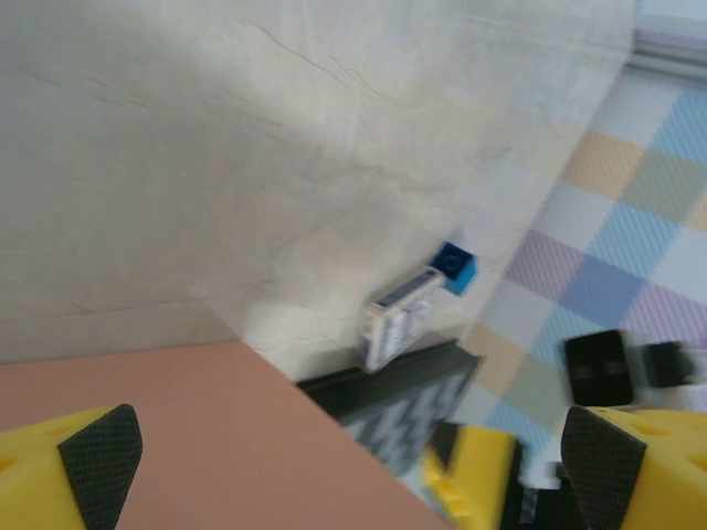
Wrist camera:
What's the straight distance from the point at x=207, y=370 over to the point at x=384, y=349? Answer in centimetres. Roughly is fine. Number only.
19

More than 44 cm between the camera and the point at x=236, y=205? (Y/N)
N

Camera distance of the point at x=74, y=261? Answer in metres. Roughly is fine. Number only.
0.15

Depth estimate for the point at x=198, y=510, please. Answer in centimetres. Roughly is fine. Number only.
13

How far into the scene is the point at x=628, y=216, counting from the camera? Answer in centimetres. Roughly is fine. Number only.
64

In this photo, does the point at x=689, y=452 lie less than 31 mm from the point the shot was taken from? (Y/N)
N

